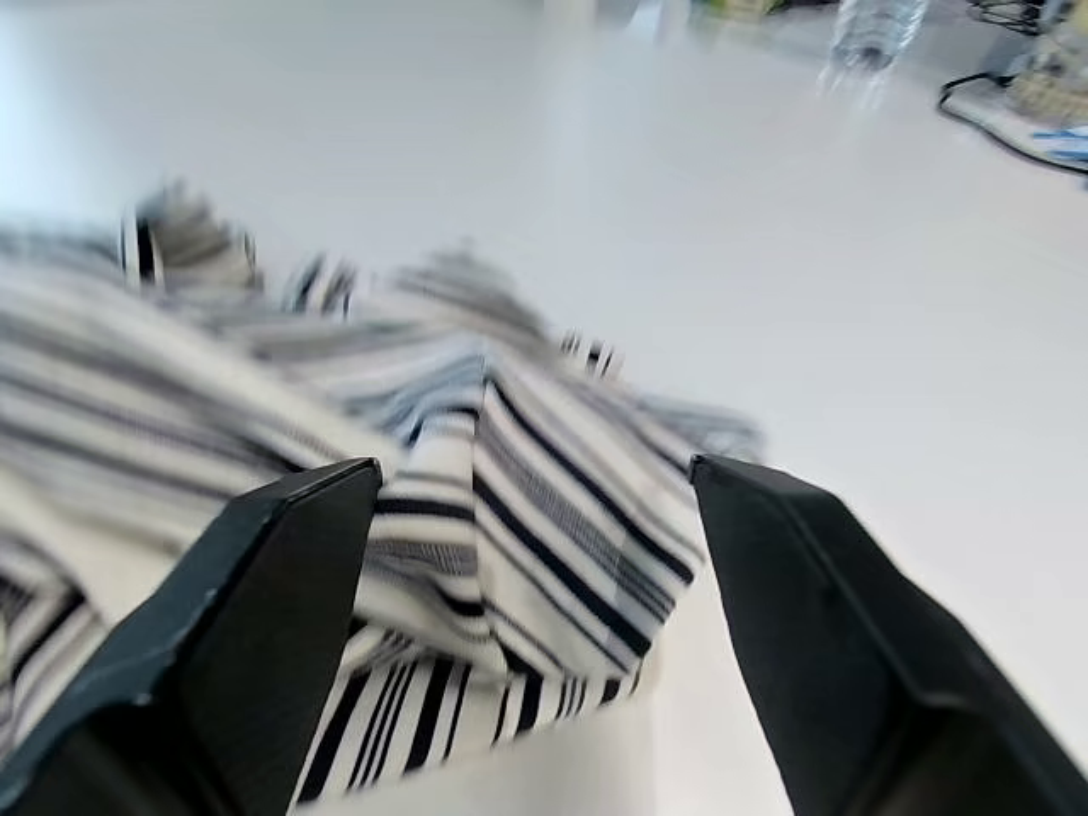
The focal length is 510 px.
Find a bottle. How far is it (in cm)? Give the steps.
Position in the image: (876, 26)
Edges: (833, 37), (913, 37)
Apparent size = 913 - 833 = 80 px
Actual size ≈ 7.2 cm
Distance = focal length × actual size / apparent size = 510 × 7.2 / 80 = 45.9 cm
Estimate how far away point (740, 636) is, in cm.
8.3
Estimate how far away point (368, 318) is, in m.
0.202
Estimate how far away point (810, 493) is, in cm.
7.1
